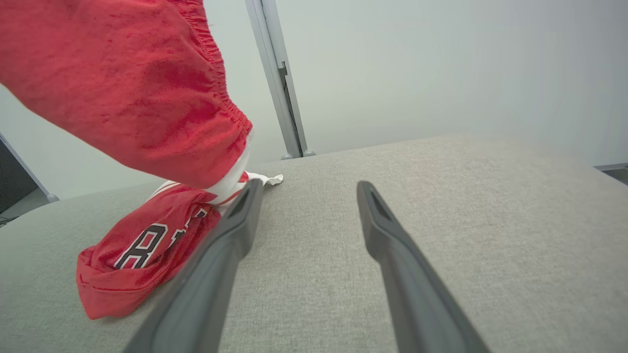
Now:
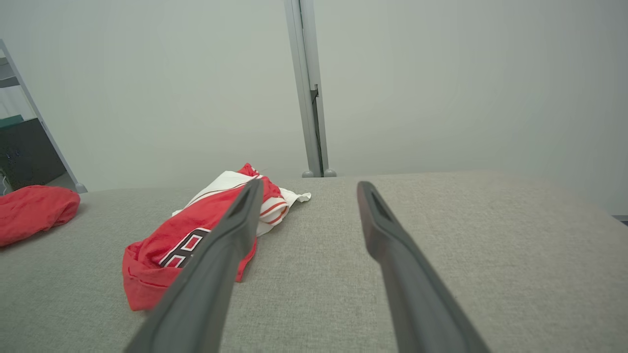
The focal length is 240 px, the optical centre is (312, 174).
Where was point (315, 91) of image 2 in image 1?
[283, 69]
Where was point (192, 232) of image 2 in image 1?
[147, 229]
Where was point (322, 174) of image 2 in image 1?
[300, 156]
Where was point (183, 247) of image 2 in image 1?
[138, 246]
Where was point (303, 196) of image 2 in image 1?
[274, 179]
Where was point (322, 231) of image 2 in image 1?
[293, 212]
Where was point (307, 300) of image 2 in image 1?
[278, 285]
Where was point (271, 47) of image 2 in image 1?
[230, 25]
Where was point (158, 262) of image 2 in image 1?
[112, 264]
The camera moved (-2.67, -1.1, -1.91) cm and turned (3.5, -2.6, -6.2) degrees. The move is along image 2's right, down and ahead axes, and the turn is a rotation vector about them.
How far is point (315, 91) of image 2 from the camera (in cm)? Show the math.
Match in image 1: (283, 69)
Lens distortion: small
Corrected for the turn = (283, 69) rotated by (-3.5, 2.6, 6.2) degrees = (305, 84)
Shift in x = 305 - 315 = -10 px
Pixels from centre = 305 - 312 = -7 px
Depth = (focal length × move right - pixels from centre × move ahead) / shift = (240 × (-2.67) - (-7) × (-1.91)) / (-10) = (-640.8 - 13.37) / (-10) = -654.17 / (-10) = 65.4 cm
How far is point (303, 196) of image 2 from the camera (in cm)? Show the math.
Match in image 1: (274, 179)
Lens distortion: small
Corrected for the turn = (274, 179) rotated by (-3.5, 2.6, 6.2) degrees = (284, 190)
Shift in x = 284 - 303 = -19 px
Pixels from centre = 284 - 312 = -28 px
Depth = (focal length × move right - pixels from centre × move ahead) / shift = (240 × (-2.67) - (-28) × (-1.91)) / (-19) = (-640.8 - 53.48) / (-19) = -694.28 / (-19) = 36.5 cm
